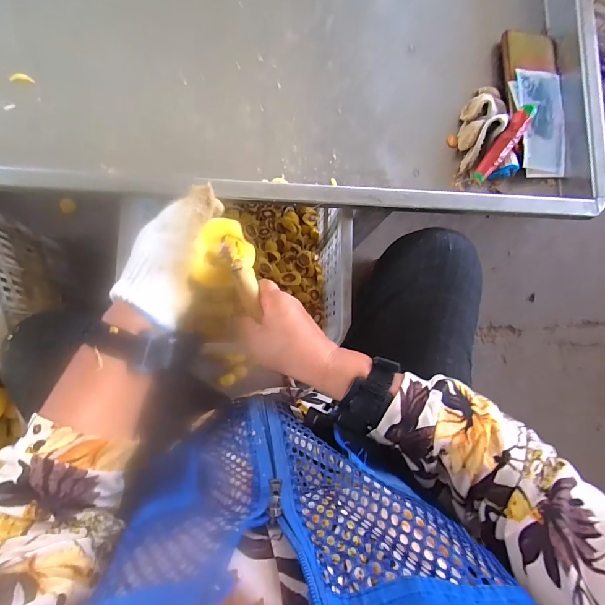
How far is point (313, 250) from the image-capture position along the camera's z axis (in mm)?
818

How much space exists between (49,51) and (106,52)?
2.57 inches

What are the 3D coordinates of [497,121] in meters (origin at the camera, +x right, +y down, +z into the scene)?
(0.249, -0.232, 0.448)

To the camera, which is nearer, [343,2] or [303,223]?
[343,2]

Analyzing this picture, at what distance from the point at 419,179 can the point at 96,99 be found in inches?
16.51

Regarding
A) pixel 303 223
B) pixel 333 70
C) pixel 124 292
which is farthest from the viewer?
pixel 303 223

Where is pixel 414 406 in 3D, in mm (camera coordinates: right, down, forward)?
(90, 84, 281)

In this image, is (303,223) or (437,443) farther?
(303,223)

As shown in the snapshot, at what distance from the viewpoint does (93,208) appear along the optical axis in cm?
86.8

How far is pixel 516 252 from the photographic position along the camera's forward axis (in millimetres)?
974

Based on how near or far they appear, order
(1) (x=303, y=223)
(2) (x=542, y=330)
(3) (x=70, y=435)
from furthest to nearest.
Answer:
(2) (x=542, y=330), (1) (x=303, y=223), (3) (x=70, y=435)

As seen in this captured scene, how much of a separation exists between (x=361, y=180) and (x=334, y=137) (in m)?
0.066

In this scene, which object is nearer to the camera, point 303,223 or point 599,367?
point 303,223

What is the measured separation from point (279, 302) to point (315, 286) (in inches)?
17.93

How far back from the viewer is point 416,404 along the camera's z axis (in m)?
0.281

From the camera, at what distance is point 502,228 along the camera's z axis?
97.6 centimetres

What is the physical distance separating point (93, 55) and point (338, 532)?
0.562m

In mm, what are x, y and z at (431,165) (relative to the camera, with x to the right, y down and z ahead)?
(176, -187, 478)

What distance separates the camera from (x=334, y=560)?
17.8 centimetres

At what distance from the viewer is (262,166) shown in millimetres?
441

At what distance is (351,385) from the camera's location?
0.287 meters

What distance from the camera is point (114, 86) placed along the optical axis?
0.431 m

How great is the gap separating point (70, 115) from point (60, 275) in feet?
1.417
